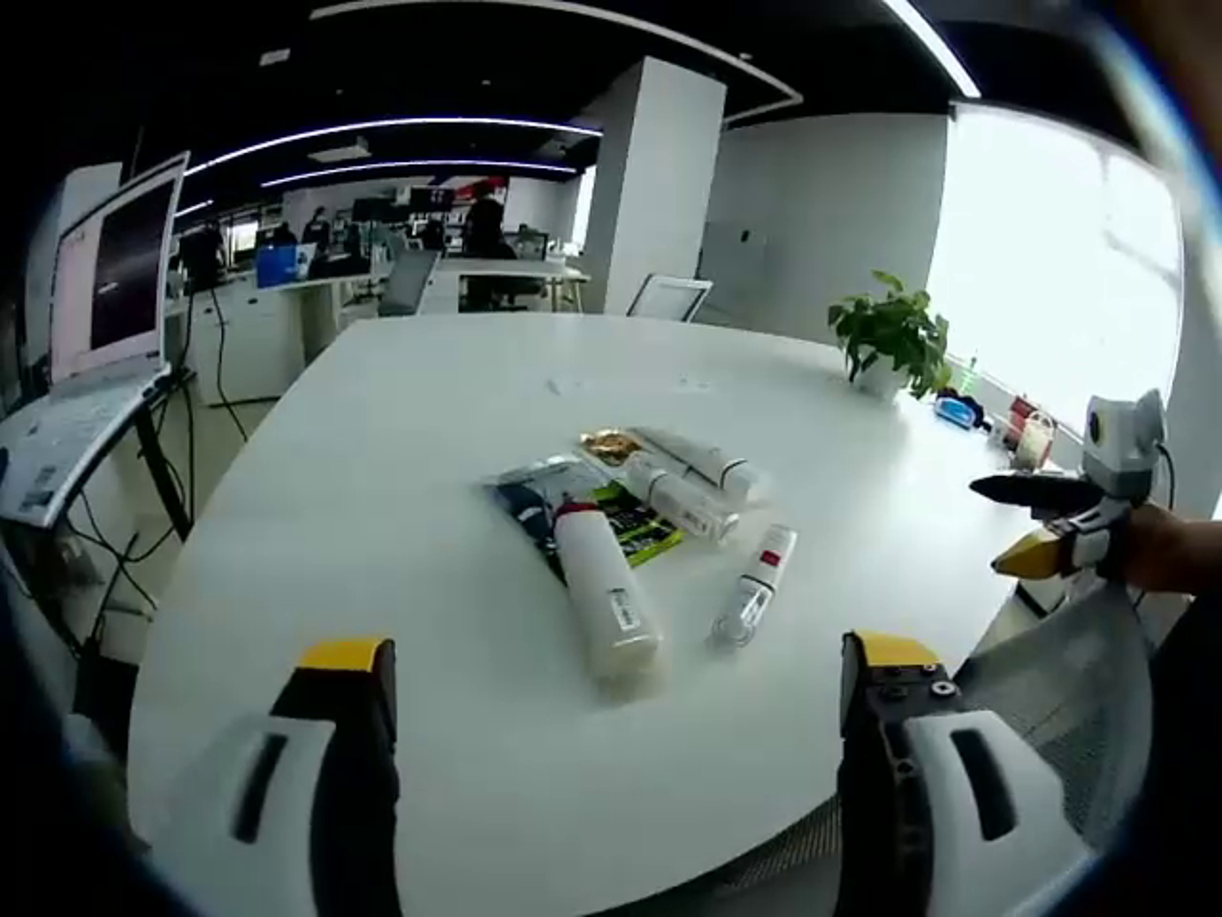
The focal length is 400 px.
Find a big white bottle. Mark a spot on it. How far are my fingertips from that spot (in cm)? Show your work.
Where the fingertips would meet: pixel (611, 612), depth ≈ 12.4 cm
Big white bottle: pixel (608, 602), depth ≈ 22.7 cm
Ahead = object depth - fingertip depth = 22.7 - 12.4 = 10.3 cm
Right of the fingertips ≈ -0.4 cm
Down from the fingertips ≈ 3.5 cm
Distance = sqrt(ahead^2 + right^2 + down^2) = sqrt(10.3^2 + (-0.4)^2 + 3.5^2) = 10.9 cm
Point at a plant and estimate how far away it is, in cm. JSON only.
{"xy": [892, 325], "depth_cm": 81.4}
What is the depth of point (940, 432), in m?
0.805
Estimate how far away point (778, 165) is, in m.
2.594
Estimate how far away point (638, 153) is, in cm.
225.6
